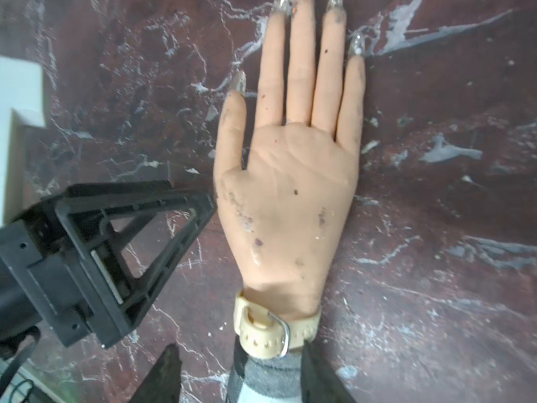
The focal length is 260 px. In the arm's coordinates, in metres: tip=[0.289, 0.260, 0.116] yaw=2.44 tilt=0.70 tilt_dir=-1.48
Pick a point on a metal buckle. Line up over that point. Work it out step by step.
Metal buckle: pixel (285, 327)
Spot straight below the gripper: (301, 301)
Gap right in the image ≈ -0.006 m
Gap up in the image ≈ -0.012 m
Image right, in the arm's axes = (cos(yaw), sin(yaw)) = (cos(2.44), sin(2.44)) = (-0.764, 0.645)
Image up, in the arm's axes = (-sin(yaw), cos(yaw)) = (-0.645, -0.764)
Move = gap right × image right + gap up × image up = -0.006 × (-0.764, 0.645) + (-0.012) × (-0.645, -0.764) = (0.012, 0.005) m
Target = tip + move = (0.289, 0.260) + (0.012, 0.005) = (0.301, 0.265) m
Distance to move = √(0.012² + 0.005²) = 0.013 m
Lined up already (within 0.02 m)? 0.013 < 0.02, so yes
